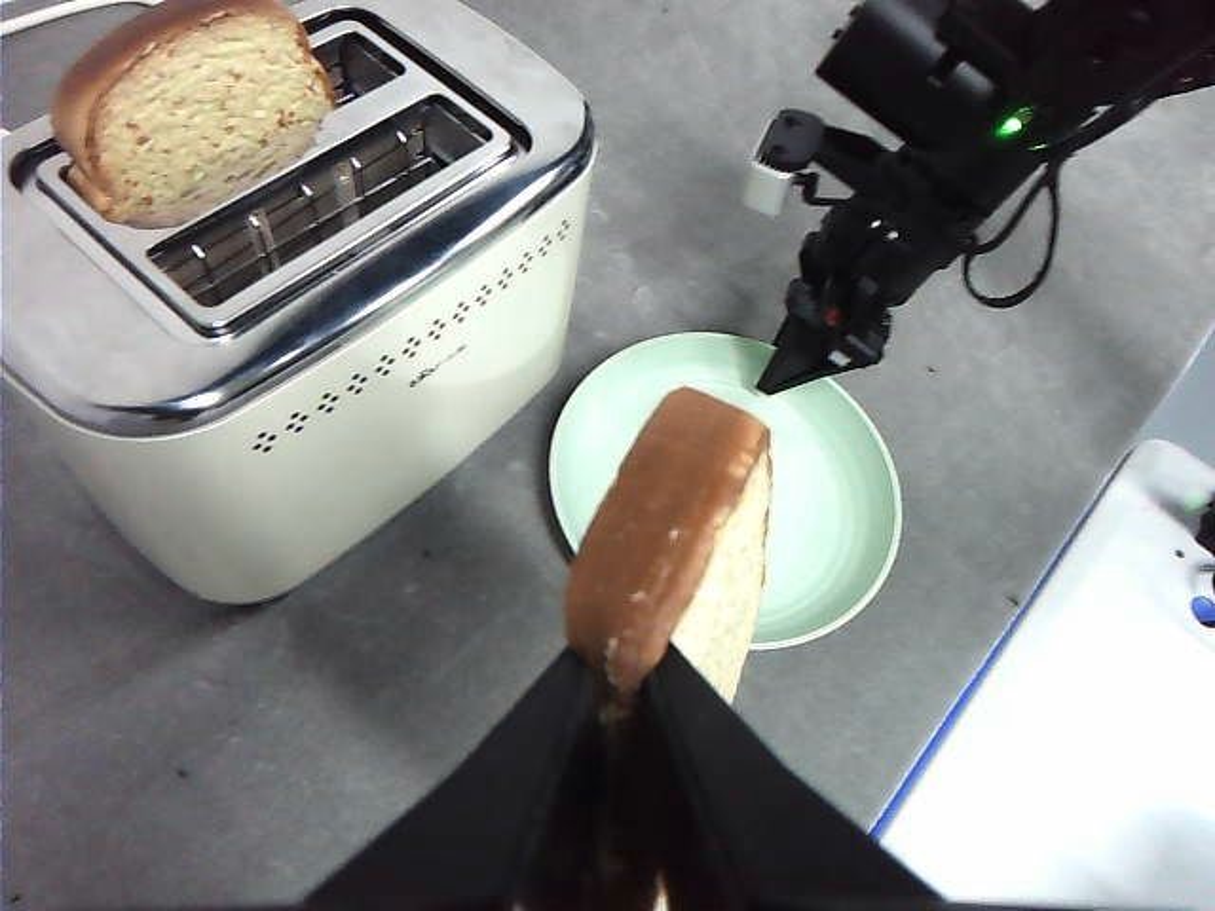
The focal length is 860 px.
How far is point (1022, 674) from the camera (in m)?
0.480
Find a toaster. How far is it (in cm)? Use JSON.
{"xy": [255, 378], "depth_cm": 29.4}
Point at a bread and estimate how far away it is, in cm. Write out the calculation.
Pixel: (200, 95)
Endpoints: (71, 169), (307, 38)
Size in the image = sqrt((307 - 71)**2 + (169 - 38)**2) = 270 px
True size ~ 10.1 cm
Distance = focal length * true size / size in the image = 860 * 10.1 / 270 = 32.2 cm
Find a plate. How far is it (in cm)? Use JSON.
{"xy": [838, 503], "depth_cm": 51.5}
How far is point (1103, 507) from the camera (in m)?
0.546
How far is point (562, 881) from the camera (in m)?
0.096
